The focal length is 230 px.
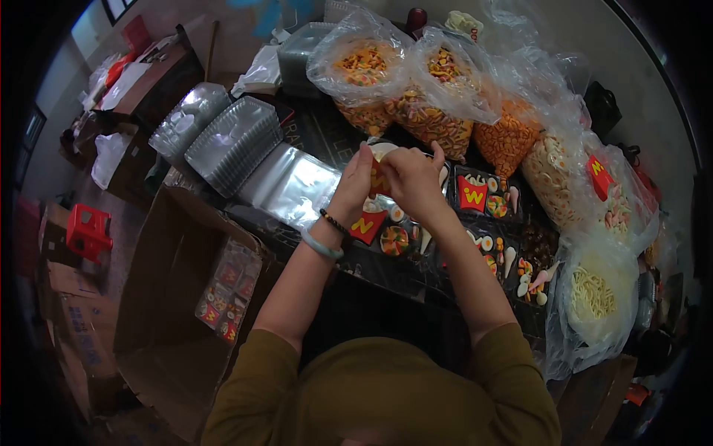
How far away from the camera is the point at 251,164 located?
0.45 m

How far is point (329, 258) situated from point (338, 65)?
1.413 feet

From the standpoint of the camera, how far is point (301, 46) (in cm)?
44.3

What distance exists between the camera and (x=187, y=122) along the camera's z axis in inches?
13.74

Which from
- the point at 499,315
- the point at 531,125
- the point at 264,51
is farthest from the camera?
the point at 264,51

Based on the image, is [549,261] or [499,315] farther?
[549,261]

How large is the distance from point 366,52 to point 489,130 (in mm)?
347

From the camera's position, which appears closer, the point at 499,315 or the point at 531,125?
the point at 499,315

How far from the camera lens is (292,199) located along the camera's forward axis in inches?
18.22

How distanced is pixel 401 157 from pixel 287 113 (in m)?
0.41

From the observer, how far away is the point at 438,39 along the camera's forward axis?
1.116 ft

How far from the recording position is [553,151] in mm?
356

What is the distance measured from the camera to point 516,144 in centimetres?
42.2

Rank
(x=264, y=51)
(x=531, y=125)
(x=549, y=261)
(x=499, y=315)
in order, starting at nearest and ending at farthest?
1. (x=499, y=315)
2. (x=531, y=125)
3. (x=549, y=261)
4. (x=264, y=51)

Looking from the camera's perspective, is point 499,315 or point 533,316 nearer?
point 499,315

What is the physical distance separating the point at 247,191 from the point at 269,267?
0.587 ft

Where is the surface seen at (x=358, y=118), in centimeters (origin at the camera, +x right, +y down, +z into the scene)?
(-0.5, -24.8, 48.4)

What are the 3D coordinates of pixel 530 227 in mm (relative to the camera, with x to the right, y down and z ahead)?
(415, 2, 444)

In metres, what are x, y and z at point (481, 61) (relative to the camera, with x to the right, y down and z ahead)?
(0.256, -0.350, 0.339)

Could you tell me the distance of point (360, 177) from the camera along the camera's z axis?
1.023ft

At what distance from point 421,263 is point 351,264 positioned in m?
0.14

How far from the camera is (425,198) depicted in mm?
281

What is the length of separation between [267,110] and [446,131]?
0.39 m
